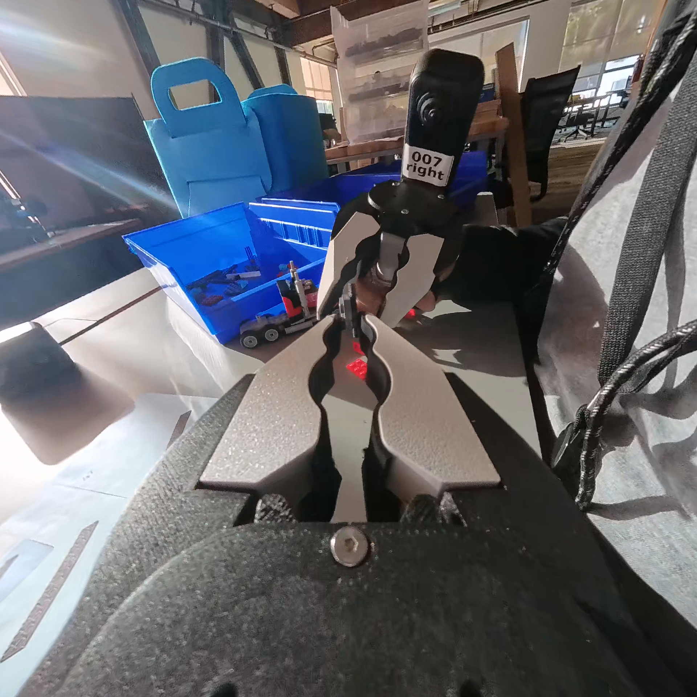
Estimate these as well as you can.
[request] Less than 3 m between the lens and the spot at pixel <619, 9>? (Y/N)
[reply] N
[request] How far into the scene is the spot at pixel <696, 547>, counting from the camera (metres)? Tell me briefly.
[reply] About 0.116 m from the camera.
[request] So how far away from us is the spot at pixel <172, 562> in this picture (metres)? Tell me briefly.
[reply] 0.048 m or so.
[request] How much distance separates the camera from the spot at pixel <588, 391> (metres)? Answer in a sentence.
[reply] It's about 0.180 m away.
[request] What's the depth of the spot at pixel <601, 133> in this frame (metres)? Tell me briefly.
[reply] Roughly 4.619 m.
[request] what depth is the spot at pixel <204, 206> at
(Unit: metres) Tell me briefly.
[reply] Close to 0.690 m.
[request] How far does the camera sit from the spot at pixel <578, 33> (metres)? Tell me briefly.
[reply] Somewhere near 4.855 m.
